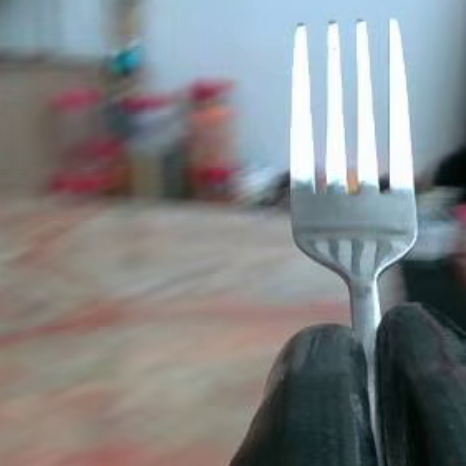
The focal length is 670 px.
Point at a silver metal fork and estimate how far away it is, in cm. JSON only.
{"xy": [355, 233], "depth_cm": 12.5}
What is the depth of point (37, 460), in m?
0.36
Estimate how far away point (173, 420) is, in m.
0.41
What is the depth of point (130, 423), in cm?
40.1
